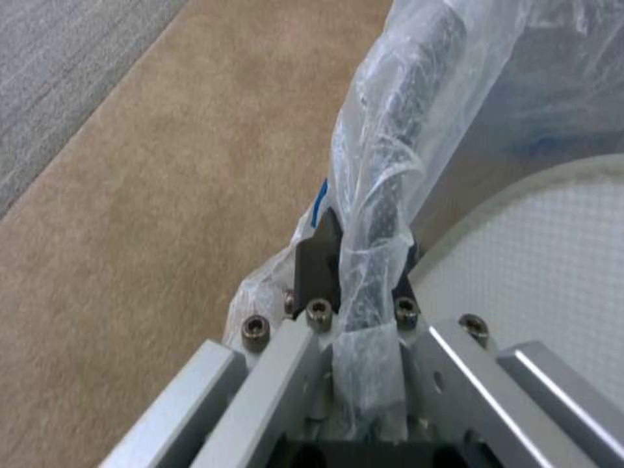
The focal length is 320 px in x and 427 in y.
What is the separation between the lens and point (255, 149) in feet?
1.717

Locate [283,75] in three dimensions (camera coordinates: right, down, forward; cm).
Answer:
(-5.5, -23.8, 62.3)

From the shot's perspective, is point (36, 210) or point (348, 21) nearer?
point (36, 210)

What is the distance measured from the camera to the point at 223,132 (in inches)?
20.97

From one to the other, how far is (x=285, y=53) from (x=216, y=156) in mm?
263

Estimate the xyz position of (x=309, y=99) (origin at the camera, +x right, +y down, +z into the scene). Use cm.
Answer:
(-0.2, -19.5, 60.0)

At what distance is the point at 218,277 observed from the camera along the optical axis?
0.409m

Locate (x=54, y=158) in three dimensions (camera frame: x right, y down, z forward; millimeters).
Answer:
(-386, -87, 470)

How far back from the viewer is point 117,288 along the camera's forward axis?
0.386 meters

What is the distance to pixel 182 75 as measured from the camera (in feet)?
1.946

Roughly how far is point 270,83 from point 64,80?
0.367 m

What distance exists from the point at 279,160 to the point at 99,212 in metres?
0.265

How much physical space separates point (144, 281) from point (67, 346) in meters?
0.092

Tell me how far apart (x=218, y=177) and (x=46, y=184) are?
0.790 feet

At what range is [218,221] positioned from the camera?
45.0cm

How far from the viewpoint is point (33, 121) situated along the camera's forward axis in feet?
1.648

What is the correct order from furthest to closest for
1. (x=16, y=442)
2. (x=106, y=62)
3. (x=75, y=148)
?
(x=106, y=62), (x=75, y=148), (x=16, y=442)

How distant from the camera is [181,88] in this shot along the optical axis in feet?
1.886

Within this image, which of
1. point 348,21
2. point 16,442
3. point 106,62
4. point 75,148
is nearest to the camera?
point 16,442

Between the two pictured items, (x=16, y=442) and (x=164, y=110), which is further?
(x=164, y=110)

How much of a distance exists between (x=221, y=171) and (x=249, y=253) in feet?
0.407

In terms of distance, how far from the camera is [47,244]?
0.403 m

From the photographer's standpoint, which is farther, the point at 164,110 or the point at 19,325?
the point at 164,110
